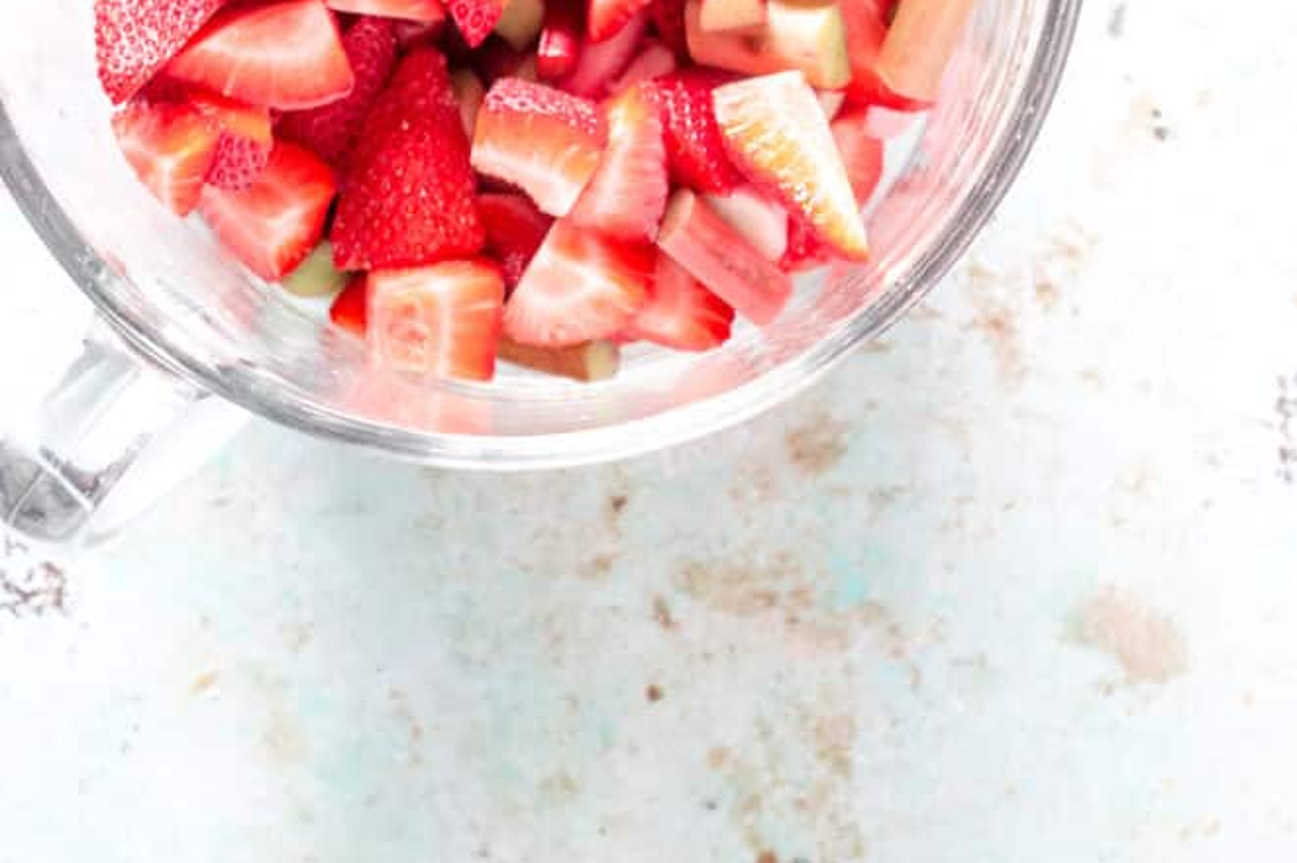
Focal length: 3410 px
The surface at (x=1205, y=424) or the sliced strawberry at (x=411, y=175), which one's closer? the sliced strawberry at (x=411, y=175)
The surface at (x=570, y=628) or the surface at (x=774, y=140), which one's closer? the surface at (x=774, y=140)
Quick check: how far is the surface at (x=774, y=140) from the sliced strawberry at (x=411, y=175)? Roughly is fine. about 69 mm
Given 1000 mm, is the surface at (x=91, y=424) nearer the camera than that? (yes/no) yes
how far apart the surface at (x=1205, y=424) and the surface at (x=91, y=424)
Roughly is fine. about 244 mm
